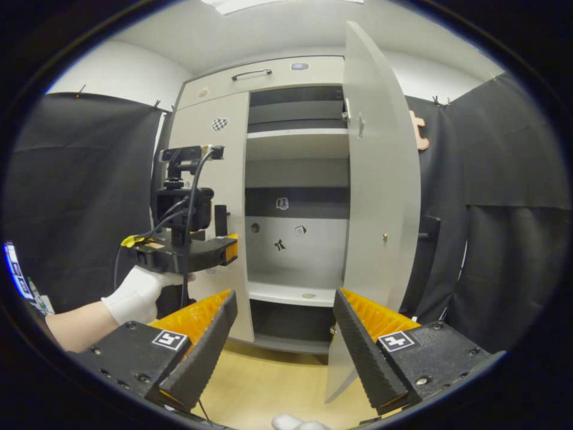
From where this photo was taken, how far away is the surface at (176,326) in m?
0.080m

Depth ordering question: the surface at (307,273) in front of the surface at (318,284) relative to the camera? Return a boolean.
false

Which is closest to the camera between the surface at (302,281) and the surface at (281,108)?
the surface at (281,108)

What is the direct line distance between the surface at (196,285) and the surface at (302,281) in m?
0.357m

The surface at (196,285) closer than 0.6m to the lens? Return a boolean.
true

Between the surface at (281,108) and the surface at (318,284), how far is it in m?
0.675m

